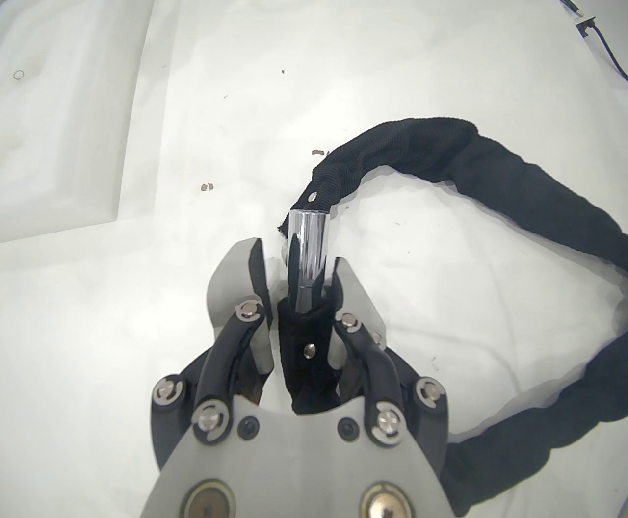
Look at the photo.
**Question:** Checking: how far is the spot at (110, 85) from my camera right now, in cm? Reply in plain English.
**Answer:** The estimated depth of the spot at (110, 85) from the camera is 17.0 centimetres.

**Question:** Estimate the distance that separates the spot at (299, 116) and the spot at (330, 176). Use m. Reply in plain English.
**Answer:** Measured in 3D, the distance from the spot at (299, 116) to the spot at (330, 176) is 0.068 metres.

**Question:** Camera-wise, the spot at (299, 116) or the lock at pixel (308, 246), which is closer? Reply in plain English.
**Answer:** In the comparison between the spot at (299, 116) and the lock at pixel (308, 246), the closer to the camera is the lock at pixel (308, 246).

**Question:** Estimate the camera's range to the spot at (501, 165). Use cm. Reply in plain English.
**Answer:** The distance from the camera to the spot at (501, 165) is 11.5 centimetres.

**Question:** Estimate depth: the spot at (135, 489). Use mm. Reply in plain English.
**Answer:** From the lens, the spot at (135, 489) is about 129 millimetres away.

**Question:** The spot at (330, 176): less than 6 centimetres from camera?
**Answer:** no

